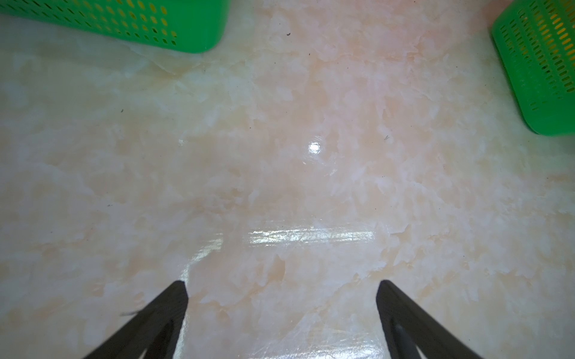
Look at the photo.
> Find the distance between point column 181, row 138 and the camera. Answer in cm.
Approximately 18.3cm
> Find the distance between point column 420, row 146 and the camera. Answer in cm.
Approximately 24.4cm
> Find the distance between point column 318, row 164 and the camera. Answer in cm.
Approximately 20.8cm
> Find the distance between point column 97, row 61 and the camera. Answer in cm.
Approximately 18.1cm
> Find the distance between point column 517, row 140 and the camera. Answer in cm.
Approximately 28.6cm
